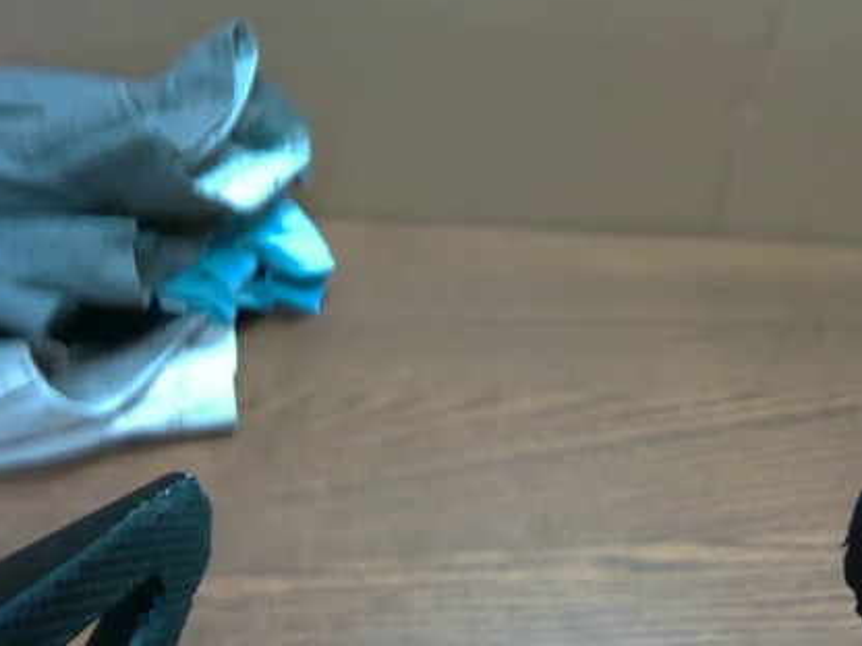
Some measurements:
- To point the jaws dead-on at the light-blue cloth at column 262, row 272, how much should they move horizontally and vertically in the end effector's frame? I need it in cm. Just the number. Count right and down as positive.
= (-17.8, 12.1)
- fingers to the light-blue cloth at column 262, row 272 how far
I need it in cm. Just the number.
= 39.2
